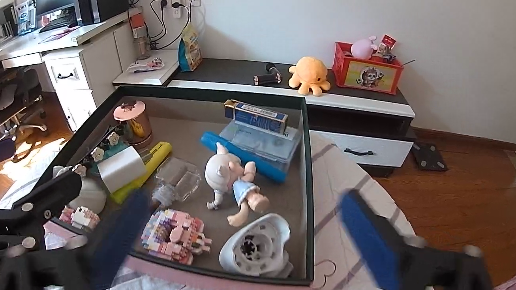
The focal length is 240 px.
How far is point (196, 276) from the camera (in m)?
0.153
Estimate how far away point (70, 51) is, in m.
0.852
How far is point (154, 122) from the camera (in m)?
0.358
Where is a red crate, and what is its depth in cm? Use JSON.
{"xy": [362, 74], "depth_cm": 106.0}
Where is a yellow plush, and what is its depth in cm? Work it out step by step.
Pixel: (310, 72)
Edges: (309, 90), (310, 56)
Span in the image = √((310 - 309)² + (90 - 56)²) = 34 px
Physical span ≈ 15.4 cm
Depth = focal length × physical span / span in the image = 240 × 15.4 / 34 = 108.7 cm
